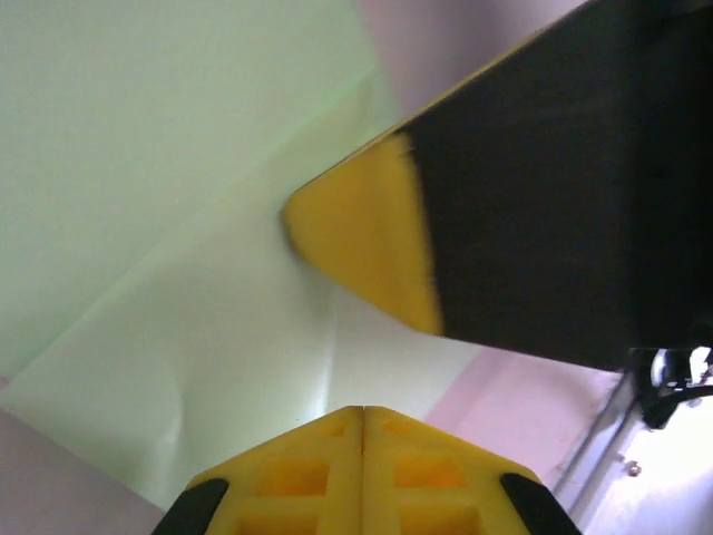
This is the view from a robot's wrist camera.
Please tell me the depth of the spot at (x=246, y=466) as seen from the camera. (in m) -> 0.067 m
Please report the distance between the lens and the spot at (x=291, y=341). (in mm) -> 107 mm
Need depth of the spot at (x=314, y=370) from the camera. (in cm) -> 11.3 cm
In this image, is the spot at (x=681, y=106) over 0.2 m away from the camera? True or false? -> False
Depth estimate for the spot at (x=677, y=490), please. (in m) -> 0.354 m
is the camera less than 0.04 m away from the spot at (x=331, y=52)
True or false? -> False
